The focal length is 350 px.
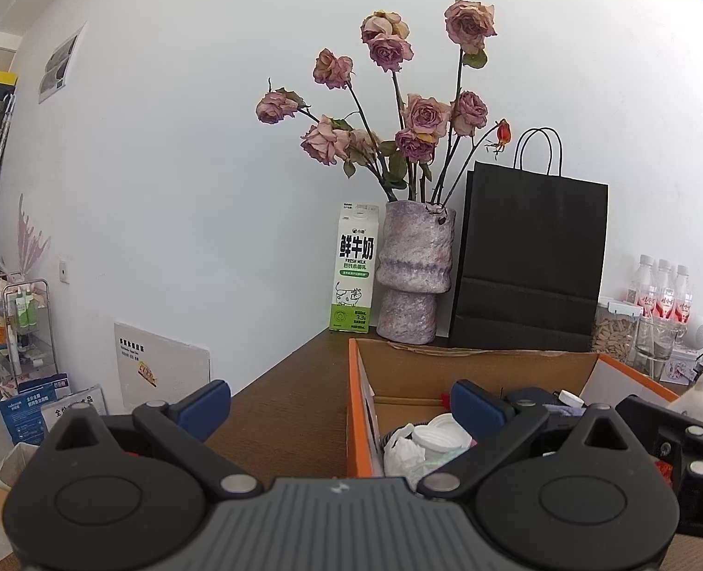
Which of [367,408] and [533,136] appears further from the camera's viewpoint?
[533,136]

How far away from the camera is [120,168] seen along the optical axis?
34.51 inches

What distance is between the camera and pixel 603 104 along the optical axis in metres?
0.522

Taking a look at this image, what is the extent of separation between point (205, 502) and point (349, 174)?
0.534 meters

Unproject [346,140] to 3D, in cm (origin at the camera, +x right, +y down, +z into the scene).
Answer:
(-0.7, -21.7, 48.7)

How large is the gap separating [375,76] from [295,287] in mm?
501

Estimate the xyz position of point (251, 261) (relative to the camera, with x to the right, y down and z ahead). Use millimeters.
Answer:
(-231, -56, 779)

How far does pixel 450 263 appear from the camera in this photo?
0.585 m

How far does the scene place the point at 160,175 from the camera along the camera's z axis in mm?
830

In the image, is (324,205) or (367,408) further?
(324,205)

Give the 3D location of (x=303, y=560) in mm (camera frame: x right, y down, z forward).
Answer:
(-7, 40, 38)

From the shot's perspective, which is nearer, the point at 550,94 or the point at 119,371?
the point at 550,94

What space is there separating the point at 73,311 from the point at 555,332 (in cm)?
151.6

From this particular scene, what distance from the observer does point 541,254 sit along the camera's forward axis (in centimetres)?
51.6

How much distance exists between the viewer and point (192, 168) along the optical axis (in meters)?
0.799

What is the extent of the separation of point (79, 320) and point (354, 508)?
4.685 ft

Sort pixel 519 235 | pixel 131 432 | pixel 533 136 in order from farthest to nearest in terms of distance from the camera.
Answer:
pixel 533 136 > pixel 519 235 > pixel 131 432

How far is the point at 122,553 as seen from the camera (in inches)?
1.24

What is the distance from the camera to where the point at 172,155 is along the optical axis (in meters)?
0.812

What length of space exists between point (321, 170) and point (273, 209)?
0.139 m

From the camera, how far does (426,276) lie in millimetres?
561

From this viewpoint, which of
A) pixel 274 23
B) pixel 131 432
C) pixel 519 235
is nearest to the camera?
pixel 131 432

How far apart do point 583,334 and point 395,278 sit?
1.145 ft
